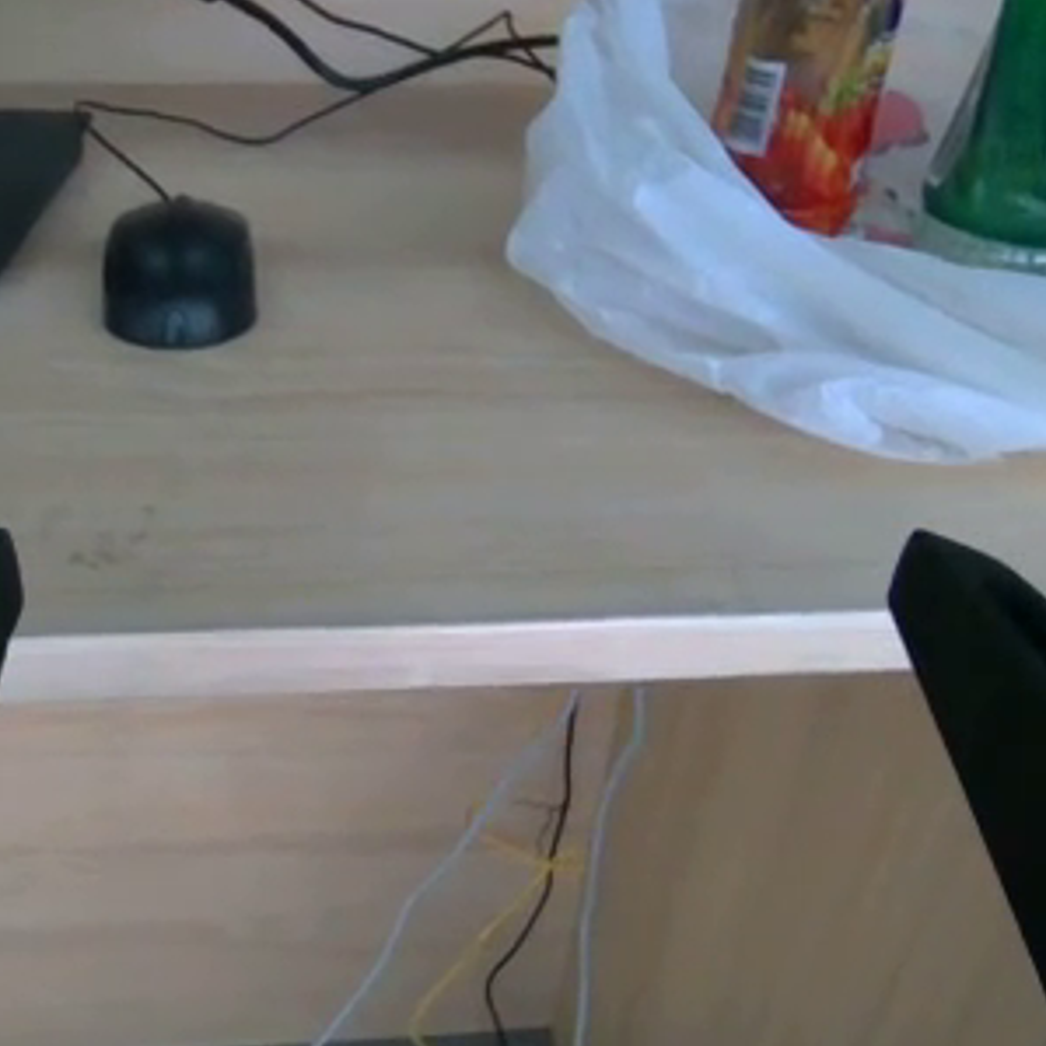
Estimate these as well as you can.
> False or true: from the camera, it is false that the mouse is left of the bottle near (1030, 187)?
False
> To increase the gap between the bottle near (1030, 187) and the mouse by moving only the bottle near (1030, 187), do I sweep it right or left in the image?
Right
